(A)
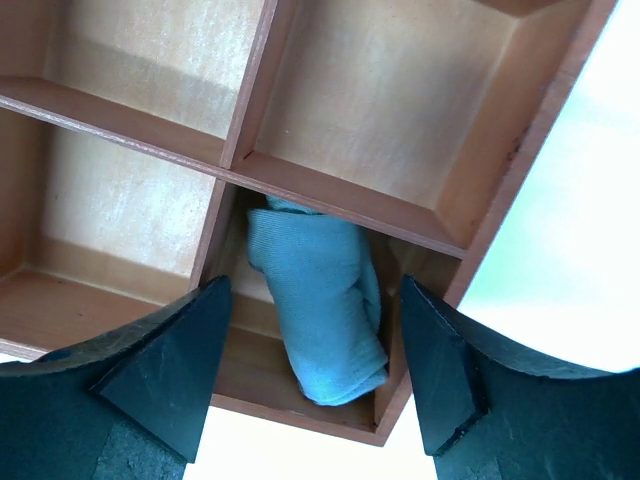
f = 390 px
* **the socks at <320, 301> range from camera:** 14.5 cm
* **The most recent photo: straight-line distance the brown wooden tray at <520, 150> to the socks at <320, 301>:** 8.3 cm
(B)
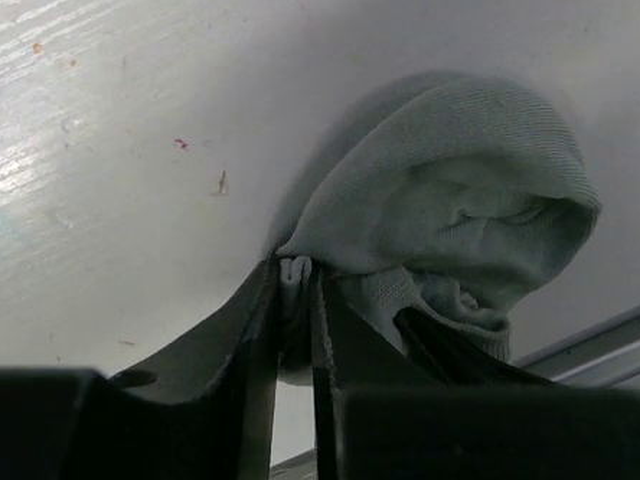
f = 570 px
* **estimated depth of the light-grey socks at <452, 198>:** 14.7 cm
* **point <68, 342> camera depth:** 16.3 cm
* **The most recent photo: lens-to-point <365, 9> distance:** 12.6 cm
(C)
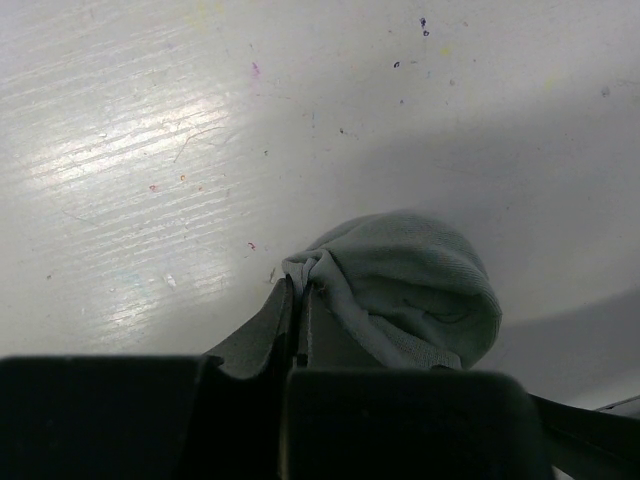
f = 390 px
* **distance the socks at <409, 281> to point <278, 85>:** 8.8 cm
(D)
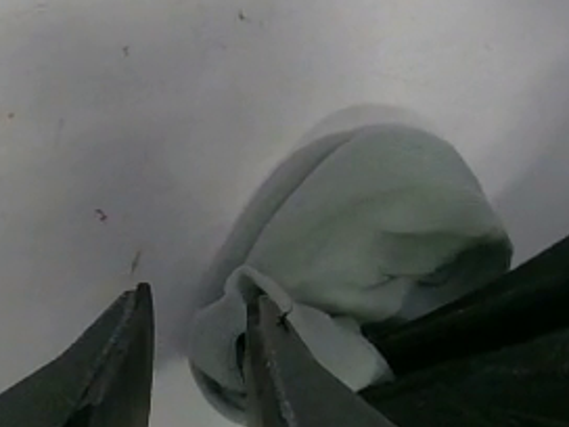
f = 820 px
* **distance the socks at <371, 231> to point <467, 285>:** 3.6 cm
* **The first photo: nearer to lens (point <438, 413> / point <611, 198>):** Point <438, 413>
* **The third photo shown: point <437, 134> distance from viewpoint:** 15.0 cm
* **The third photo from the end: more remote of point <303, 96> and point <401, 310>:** Point <401, 310>
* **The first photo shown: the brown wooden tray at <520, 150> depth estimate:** 11.5 cm
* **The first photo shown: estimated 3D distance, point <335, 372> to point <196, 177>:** 9.5 cm
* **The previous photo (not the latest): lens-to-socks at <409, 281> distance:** 15.0 cm
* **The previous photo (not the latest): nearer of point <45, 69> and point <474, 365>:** Point <45, 69>
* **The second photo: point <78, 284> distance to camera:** 15.3 cm
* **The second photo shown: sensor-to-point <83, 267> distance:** 15.0 cm
